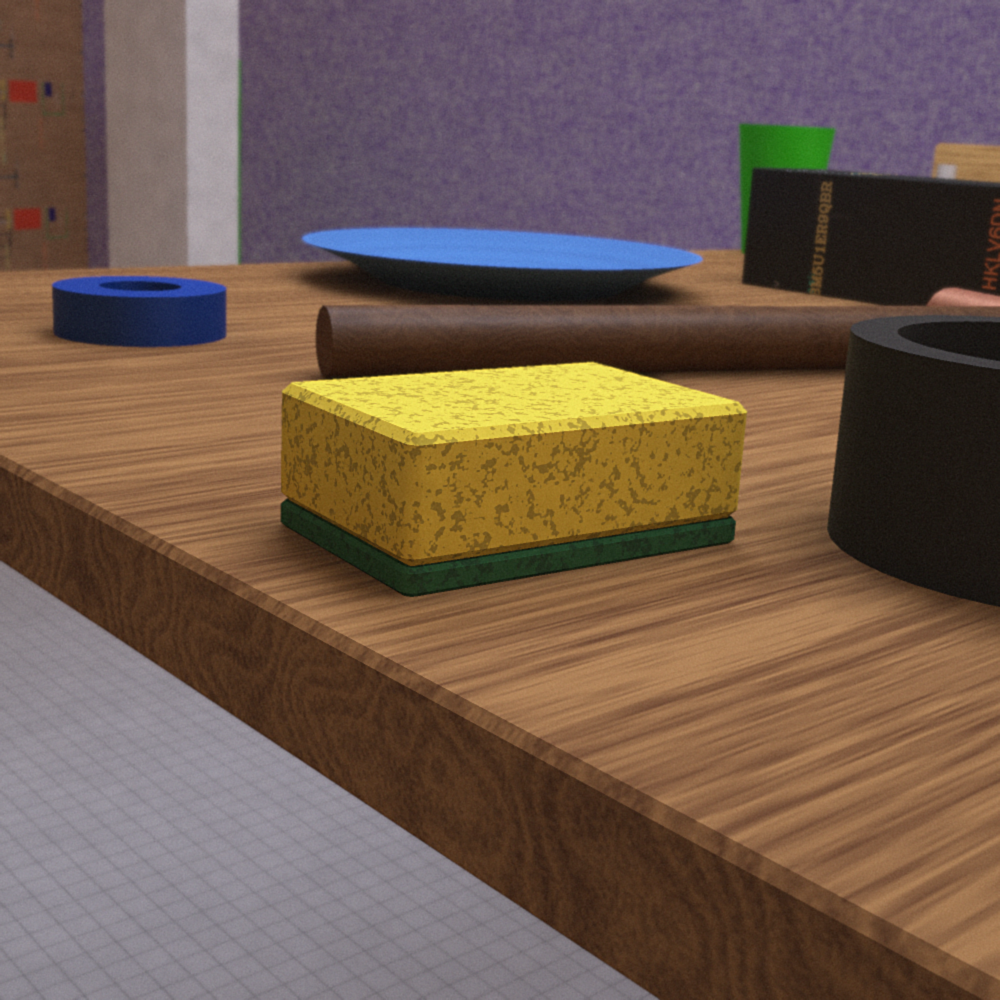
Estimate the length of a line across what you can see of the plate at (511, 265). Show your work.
True size ≈ 16.8 cm
Edges: (338, 256), (661, 274)
Apparent size = √((661 - 338)² + (274 - 256)²) = 324 px
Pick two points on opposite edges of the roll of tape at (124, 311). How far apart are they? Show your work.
True size ≈ 6.5 cm
Edges: (53, 311), (226, 311)
Apparent size = 226 - 53 = 173 px
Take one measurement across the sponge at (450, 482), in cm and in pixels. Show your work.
True size ≈ 10.2 cm
Edges: (284, 494), (741, 463)
Apparent size = √((741 - 284)² + (494 - 463)²) = 458 px
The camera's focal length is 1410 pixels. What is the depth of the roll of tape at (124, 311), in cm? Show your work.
Depth = focal length · true size / apparent size = 1410 · 6.5 / 173 = 53.0 cm
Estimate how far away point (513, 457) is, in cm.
27.8
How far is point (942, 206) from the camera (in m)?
0.754
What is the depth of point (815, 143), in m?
1.029
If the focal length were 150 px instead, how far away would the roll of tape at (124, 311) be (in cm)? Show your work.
Depth = focal length · true size / apparent size = 150 · 6.5 / 173 = 5.6 cm
